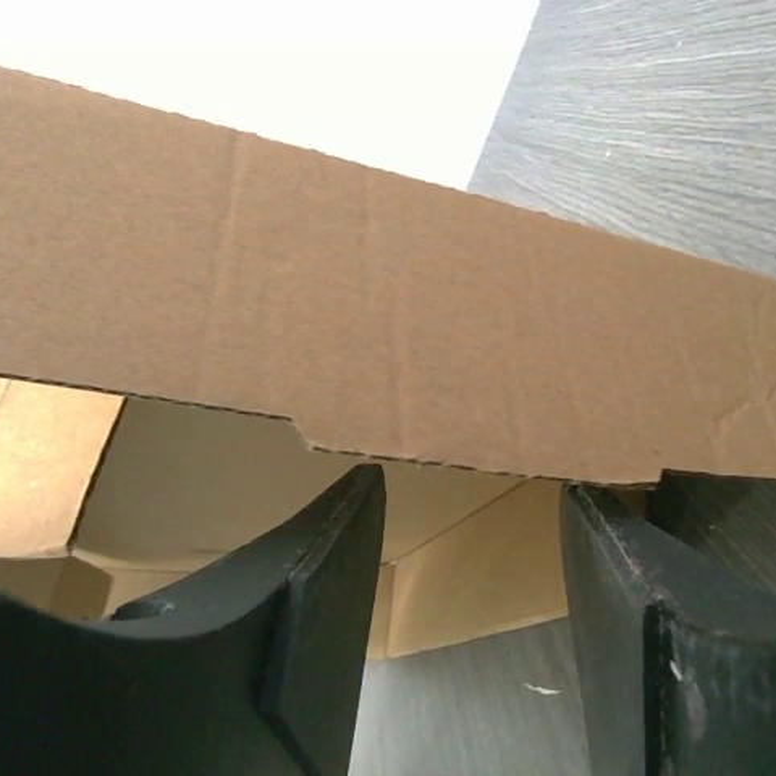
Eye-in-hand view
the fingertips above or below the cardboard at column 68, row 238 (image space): Below.
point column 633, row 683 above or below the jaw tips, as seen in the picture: Below.
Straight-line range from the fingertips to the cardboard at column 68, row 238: 0.09 m.
